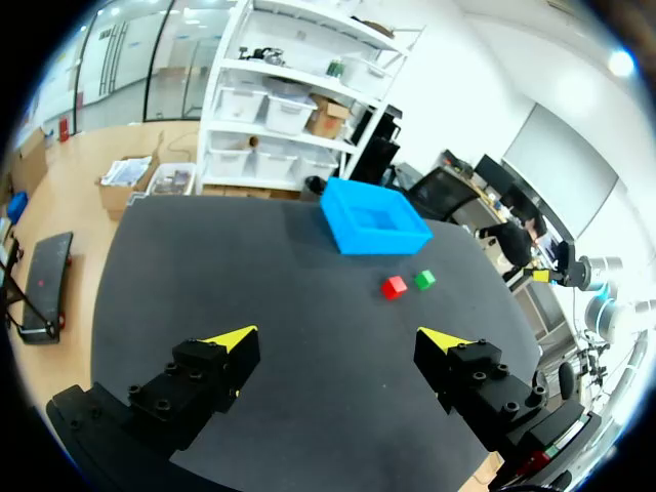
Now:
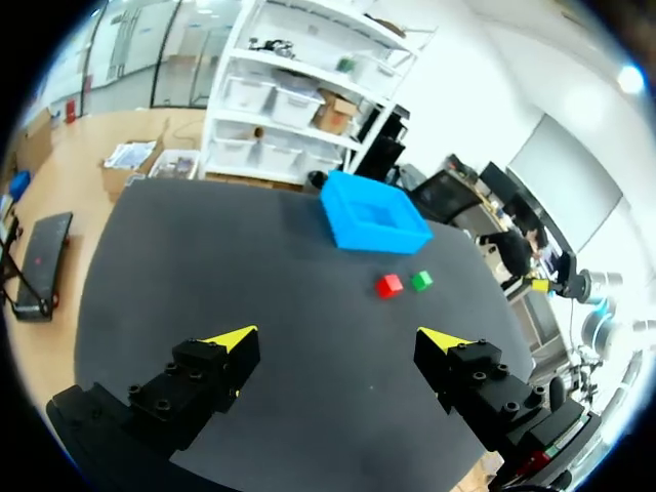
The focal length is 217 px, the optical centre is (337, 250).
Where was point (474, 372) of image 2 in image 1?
on the gripper
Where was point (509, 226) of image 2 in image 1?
[508, 217]
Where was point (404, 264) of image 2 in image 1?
[406, 265]
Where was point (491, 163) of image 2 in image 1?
[486, 156]
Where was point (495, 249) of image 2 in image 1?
[495, 241]
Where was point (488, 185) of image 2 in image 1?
[484, 178]
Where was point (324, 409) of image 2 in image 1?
[338, 411]
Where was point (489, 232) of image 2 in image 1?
[488, 224]
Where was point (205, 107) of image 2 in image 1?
[198, 118]
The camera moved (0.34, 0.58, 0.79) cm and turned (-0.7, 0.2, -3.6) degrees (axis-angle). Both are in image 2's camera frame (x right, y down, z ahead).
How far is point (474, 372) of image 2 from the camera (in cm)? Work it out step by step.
Same point in image 1: it moves with the camera, so can't triangulate
Estimated depth ~ 5.1 cm
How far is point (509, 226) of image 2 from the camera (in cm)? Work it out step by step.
Same point in image 1: (508, 217)
Lens distortion: too large to triangulate
Estimated depth ~ 205.5 cm
